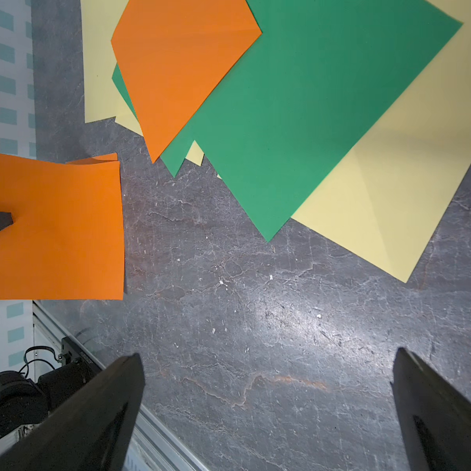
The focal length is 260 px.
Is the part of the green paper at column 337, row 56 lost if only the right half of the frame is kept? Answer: no
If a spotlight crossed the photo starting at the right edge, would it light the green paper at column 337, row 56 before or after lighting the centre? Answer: before
